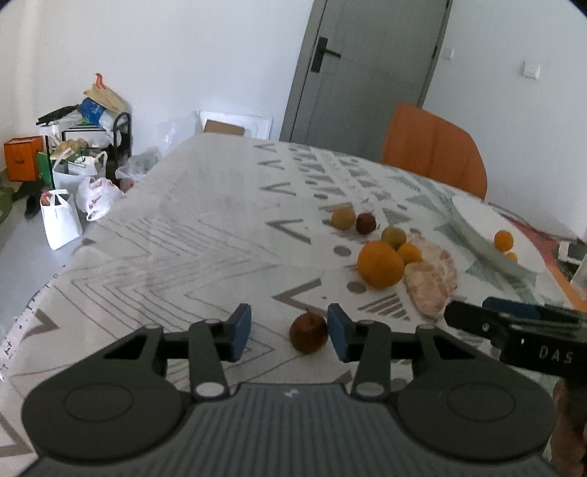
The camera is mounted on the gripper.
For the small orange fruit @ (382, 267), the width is 4 centimetres.
